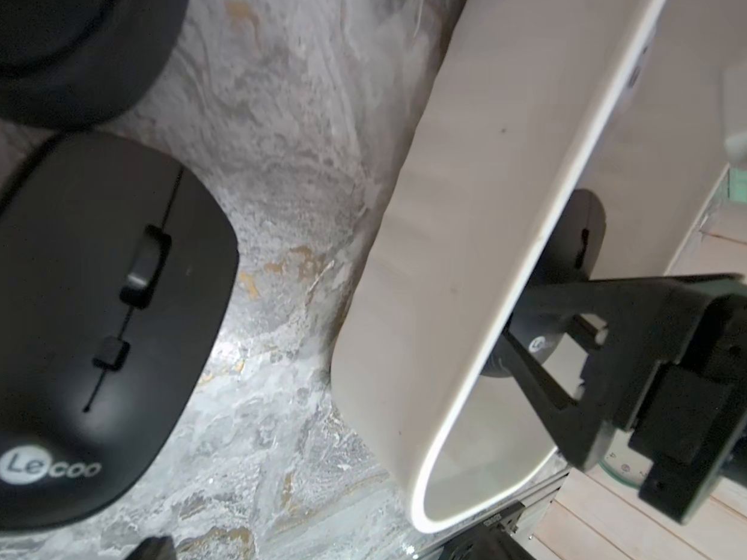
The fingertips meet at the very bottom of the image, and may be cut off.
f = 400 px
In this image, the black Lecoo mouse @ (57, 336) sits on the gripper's left.
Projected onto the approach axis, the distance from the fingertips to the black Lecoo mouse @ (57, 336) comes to 0.4 inches.
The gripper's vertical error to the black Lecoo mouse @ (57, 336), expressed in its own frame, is 1.9 inches up.
